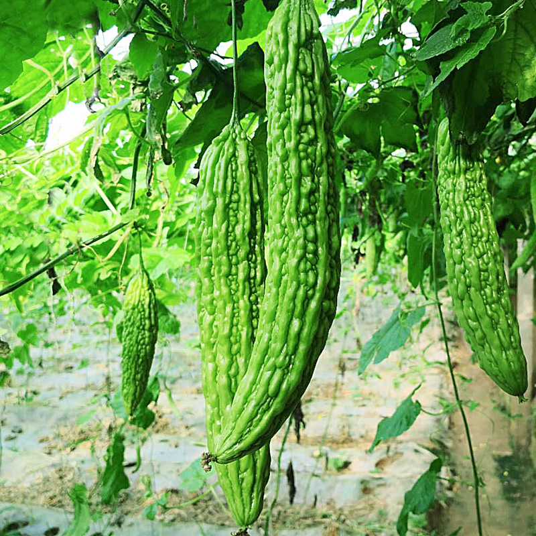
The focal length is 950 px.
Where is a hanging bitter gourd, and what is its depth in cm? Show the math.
Position in the image: (229, 297)
Edge pixels: (232, 120), (242, 525)
Size in the image = √((242 − 232)² + (525 − 120)²) = 405 px
Actual size ≈ 27.7 cm
Distance from the camera = focal length × actual size / size in the image = 950 × 27.7 / 405 = 65.0 cm
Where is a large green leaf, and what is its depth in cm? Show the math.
Position in the image: (224, 99)
Edge pixels: (175, 153), (262, 53)
Size in the image = √((262 − 175)² + (153 − 53)²) = 133 px
Actual size ≈ 11.3 cm
Distance from the camera = focal length × actual size / size in the image = 950 × 11.3 / 133 = 80.7 cm
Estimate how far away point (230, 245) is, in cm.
64.9
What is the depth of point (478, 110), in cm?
68.6
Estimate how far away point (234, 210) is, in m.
0.653
